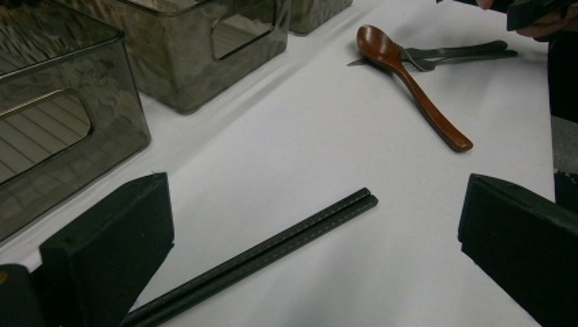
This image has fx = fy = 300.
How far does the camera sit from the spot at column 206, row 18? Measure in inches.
Approx. 7.8 inches
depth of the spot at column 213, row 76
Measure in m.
Approx. 0.235 meters
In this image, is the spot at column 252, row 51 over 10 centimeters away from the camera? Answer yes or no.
Yes
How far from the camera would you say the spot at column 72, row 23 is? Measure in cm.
Approx. 17.5 centimeters
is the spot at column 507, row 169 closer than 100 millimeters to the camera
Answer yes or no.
No
